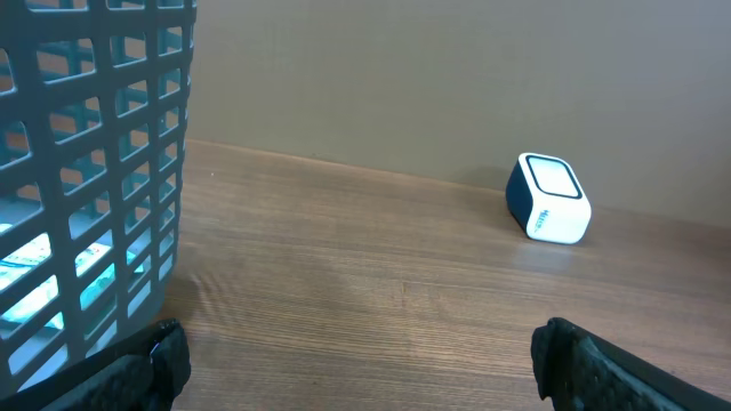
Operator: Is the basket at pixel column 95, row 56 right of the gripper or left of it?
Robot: Left.
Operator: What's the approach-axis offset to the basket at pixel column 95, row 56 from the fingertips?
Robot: 8.7 centimeters.
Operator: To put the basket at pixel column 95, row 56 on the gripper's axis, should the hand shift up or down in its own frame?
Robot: Up.
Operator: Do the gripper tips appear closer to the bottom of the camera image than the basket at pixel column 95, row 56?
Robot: Yes.
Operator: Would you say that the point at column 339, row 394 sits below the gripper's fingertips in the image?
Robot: Yes.
